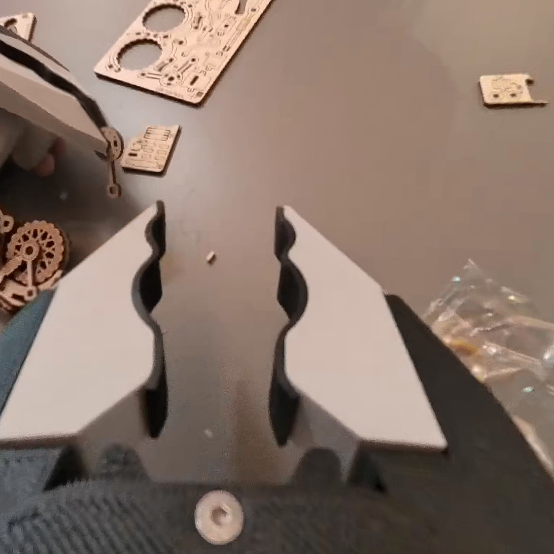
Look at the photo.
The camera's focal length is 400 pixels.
**Question:** Tell me the distance from the camera to the grey table near column 389, row 179. Report lengths in meters.
**Answer:** The depth is 0.225 m.

**Question:** the depth at point column 272, row 303? Report lengths in meters.
**Answer:** The camera is 0.200 m from point column 272, row 303.

**Question:** What is the true 3D distance from the grey table near column 389, row 179 to point column 341, row 341? Report lengths in meters.
**Answer:** Estimated: 0.164 m.

**Question:** If I drew a straight line from point column 76, row 136 to point column 552, row 419, how long would it be? Report lengths in meters.
**Answer:** 0.232 m

**Question:** Compute the depth difference, point column 55, row 81 minus point column 316, row 287. Report lengths in meters.
**Answer:** The gap is 0.080 m.

**Question:** 0.3 m: is point column 76, row 136 farther than that from the camera?
**Answer:** Nope

**Question:** Hey, which is nearer the camera, point column 437, row 458 or point column 552, row 419?
**Answer:** Point column 437, row 458 sits closer.

